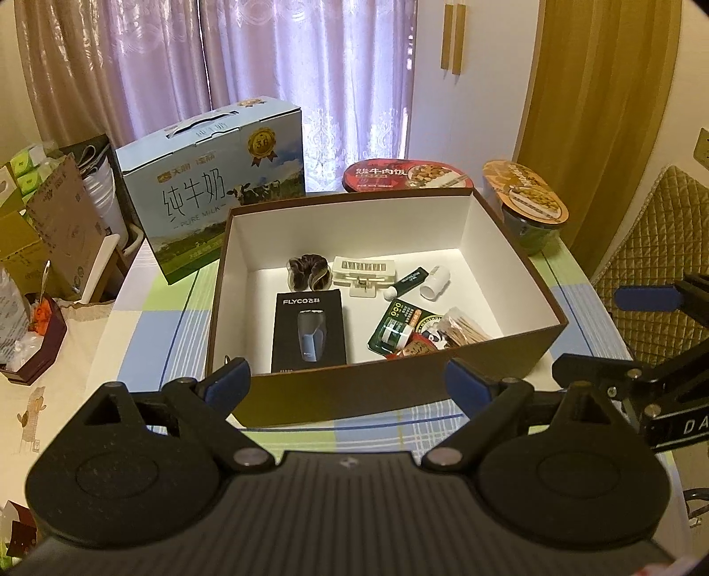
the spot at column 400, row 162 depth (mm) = 532
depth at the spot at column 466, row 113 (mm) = 786
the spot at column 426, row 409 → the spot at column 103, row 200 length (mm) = 1432
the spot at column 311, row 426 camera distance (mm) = 329
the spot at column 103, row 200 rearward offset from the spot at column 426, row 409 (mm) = 744
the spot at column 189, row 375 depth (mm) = 363
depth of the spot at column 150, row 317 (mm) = 420
